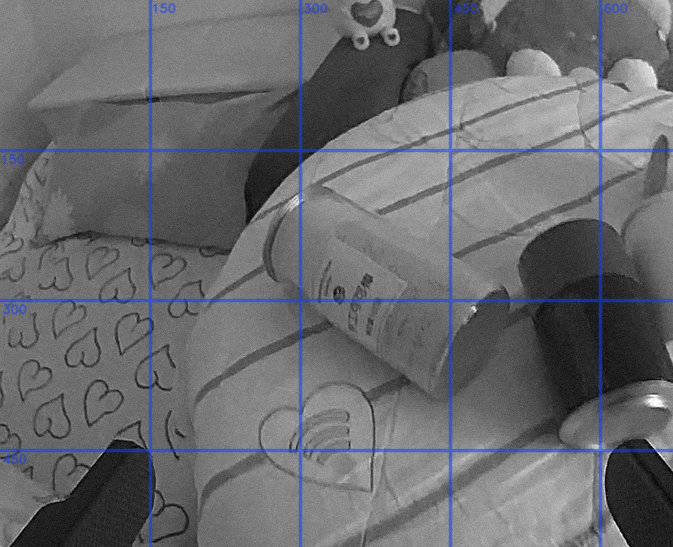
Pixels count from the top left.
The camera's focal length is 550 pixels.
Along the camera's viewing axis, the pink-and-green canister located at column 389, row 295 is 0.269 m out.
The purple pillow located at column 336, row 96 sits 0.813 m from the camera.
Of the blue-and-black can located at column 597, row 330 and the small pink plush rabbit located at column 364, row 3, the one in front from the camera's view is the blue-and-black can.
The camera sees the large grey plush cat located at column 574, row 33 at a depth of 0.830 m.
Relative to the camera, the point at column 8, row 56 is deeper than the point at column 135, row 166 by 0.504 m.
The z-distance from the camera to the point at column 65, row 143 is 1.220 m.
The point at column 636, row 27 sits 0.794 m from the camera.
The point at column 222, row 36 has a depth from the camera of 1.382 m.
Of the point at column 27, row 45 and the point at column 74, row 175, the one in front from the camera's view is the point at column 74, row 175.
